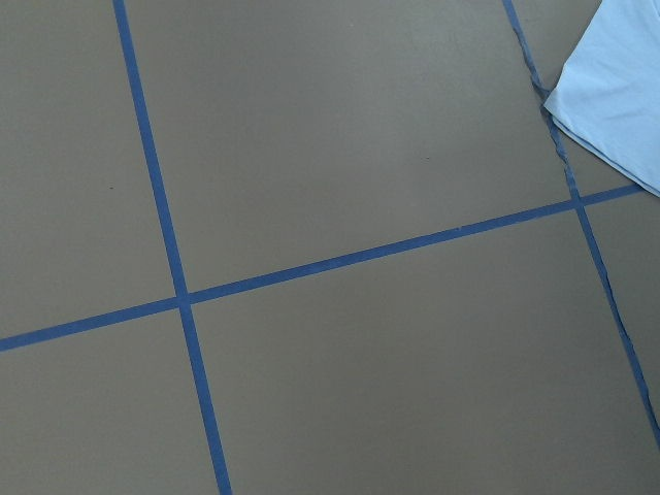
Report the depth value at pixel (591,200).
Looks like 49.7 centimeters.
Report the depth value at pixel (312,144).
Looks like 46.5 centimeters.
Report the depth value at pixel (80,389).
Looks like 39.8 centimeters.
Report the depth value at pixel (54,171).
Looks like 42.6 centimeters.
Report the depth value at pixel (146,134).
Looks like 44.4 centimeters.
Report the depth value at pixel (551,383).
Looks like 45.5 centimeters.
